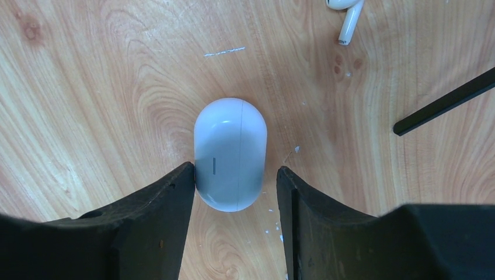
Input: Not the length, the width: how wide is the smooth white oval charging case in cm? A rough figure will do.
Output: 4
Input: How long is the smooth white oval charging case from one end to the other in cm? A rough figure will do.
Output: 6
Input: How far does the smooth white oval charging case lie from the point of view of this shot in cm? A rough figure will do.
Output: 12
